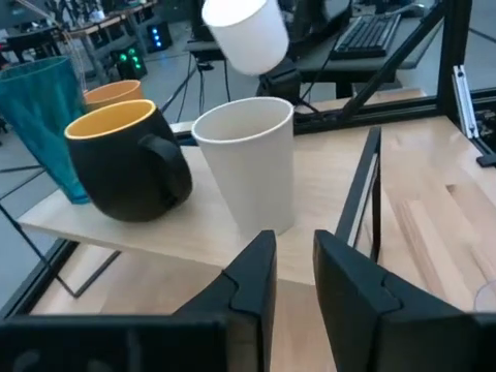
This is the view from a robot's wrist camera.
Question: Tell me the up/down offset of the teal tumbler relative to the end effector's line of sight in the wrist image.
Answer: 2.2 cm up

Question: What's the straight-line gap from fingertip to the beige cup?
Answer: 14.2 cm

Question: is the teal tumbler left of the jaws
Answer: yes

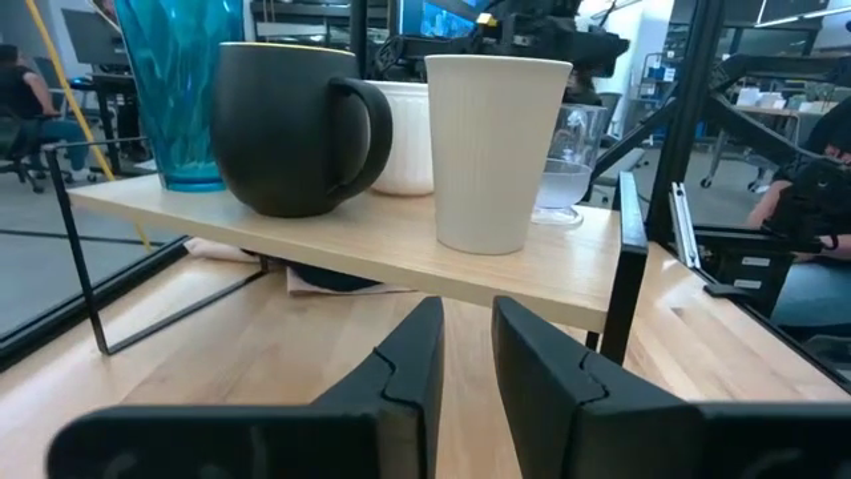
Question: Tell me the up/down offset of the beige cup relative to the end effector's line of sight in the wrist image.
Answer: 2.3 cm up

Question: is the beige cup left of the jaws
Answer: no

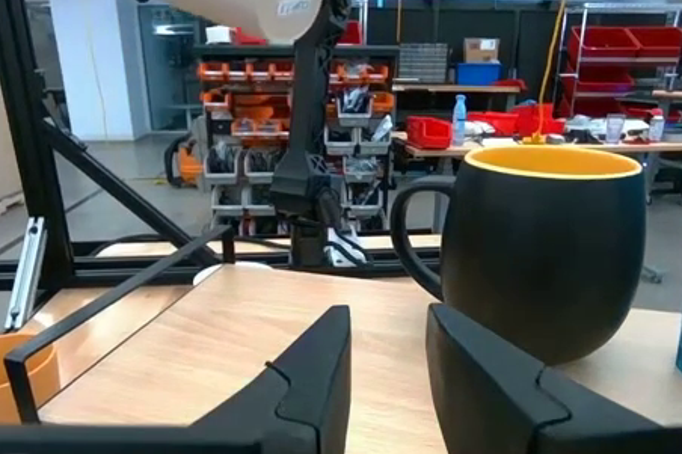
Question: is the dark mug at column 542, row 246 left of the jaws
Answer: no

